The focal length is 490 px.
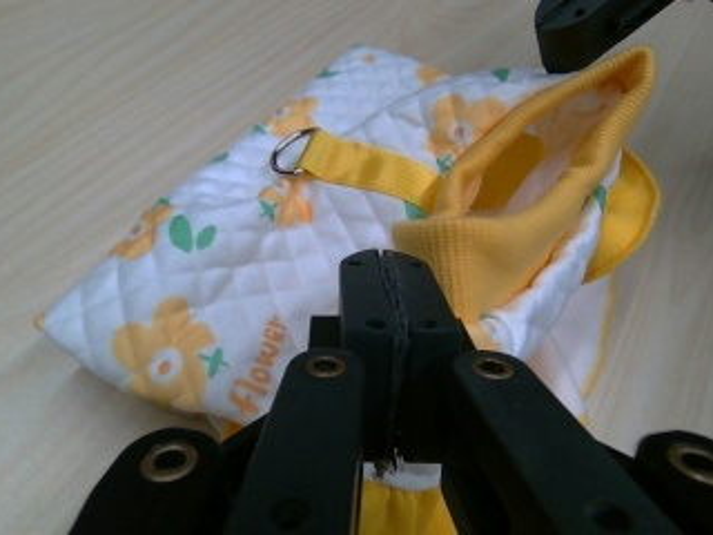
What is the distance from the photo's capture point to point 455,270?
0.098 metres

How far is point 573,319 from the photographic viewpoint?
0.666 feet

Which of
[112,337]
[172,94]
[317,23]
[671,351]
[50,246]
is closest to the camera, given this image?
[112,337]

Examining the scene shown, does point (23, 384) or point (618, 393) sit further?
point (618, 393)

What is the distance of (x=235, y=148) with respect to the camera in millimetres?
186

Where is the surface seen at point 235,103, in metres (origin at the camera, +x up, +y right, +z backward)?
(0.082, -0.061, -0.241)

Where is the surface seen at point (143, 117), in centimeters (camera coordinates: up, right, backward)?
(7.1, -10.1, -22.4)

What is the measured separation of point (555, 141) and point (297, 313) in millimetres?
92

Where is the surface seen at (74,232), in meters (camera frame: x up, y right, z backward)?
(0.013, -0.110, -0.184)

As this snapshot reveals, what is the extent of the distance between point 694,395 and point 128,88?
0.286 metres

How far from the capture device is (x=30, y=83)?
0.726 feet

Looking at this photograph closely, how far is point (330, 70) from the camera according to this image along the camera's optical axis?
230 mm

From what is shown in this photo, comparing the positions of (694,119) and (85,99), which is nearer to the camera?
(85,99)

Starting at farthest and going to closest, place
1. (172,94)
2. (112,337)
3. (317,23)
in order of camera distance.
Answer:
1. (317,23)
2. (172,94)
3. (112,337)

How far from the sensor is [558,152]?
14.5cm

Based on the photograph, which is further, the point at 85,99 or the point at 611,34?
the point at 85,99

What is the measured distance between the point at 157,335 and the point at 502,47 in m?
0.285

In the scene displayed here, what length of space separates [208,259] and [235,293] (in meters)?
0.013

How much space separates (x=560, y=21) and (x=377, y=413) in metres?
0.143

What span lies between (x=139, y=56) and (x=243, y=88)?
0.187 feet

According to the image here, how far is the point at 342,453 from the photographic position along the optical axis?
54 millimetres

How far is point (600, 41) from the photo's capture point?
15.6cm

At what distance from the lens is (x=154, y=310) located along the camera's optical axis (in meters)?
0.139
